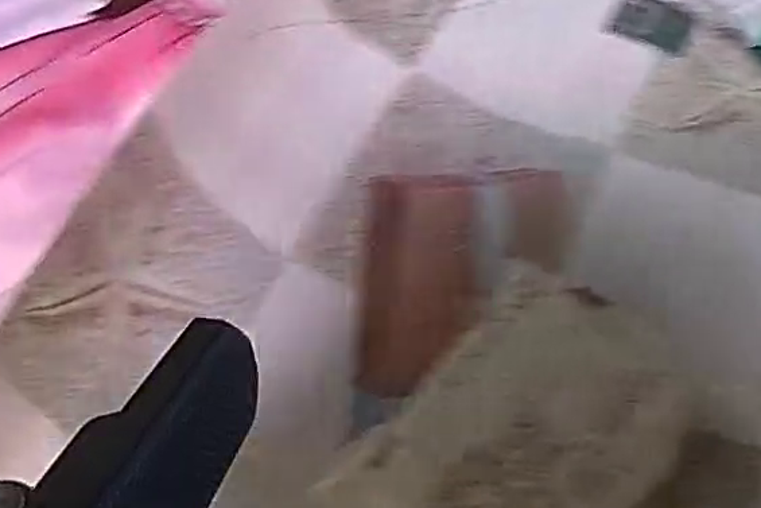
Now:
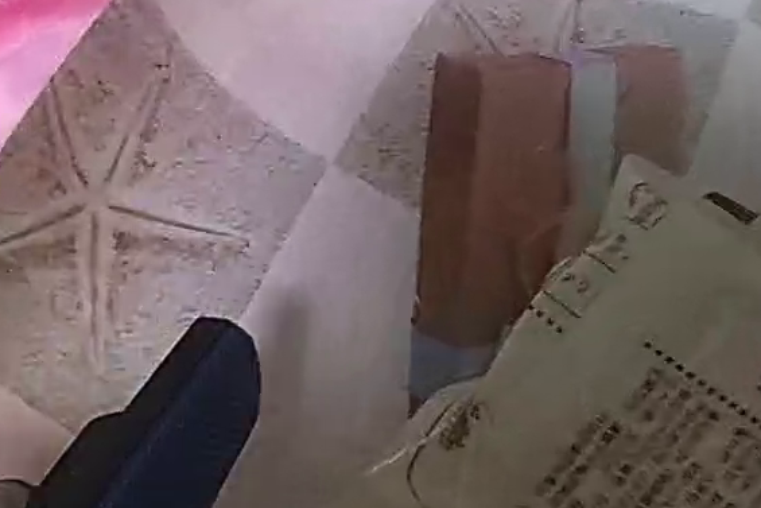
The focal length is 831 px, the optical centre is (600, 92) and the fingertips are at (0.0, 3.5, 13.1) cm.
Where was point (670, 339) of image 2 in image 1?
[538, 393]
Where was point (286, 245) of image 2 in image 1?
[256, 318]
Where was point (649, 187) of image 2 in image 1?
[530, 282]
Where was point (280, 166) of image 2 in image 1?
[252, 257]
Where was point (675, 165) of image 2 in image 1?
[551, 265]
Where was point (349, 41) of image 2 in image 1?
[305, 162]
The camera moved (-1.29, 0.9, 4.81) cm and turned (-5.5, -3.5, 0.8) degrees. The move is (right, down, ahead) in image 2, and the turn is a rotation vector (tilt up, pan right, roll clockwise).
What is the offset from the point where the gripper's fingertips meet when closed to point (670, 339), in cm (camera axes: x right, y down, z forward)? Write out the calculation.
Match in image 1: (538, 393)
Lens distortion: too large to triangulate
Depth by eye ≈ 12.0 cm
Right of the camera = (x − centre x) × depth ÷ focal length = (670 − 600) × 12.0 ÷ 831 = 1.0 cm
Down from the camera = (y − centre y) × depth ÷ focal length = (339 − 92) × 12.0 ÷ 831 = 3.6 cm
From the fingertips = (right, down, depth) − fingertips = (1.0, 3.6, 12.0) − (0.0, 3.5, 13.1) = (1.0, 0.1, -1.1) cm
Would the fingertips close on that exact spot? yes
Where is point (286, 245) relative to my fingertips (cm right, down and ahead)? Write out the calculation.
Match in image 1: (256, 318)
Lens distortion: too large to triangulate
Depth by eye ≈ 13.6 cm
Right of the camera ≈ -5.5 cm
Down from the camera ≈ 2.7 cm
From the fingertips = (right, down, depth) − fingertips = (-5.5, 2.7, 13.6) − (0.0, 3.5, 13.1) = (-5.5, -0.8, 0.5) cm
Would the fingertips close on that exact spot? no
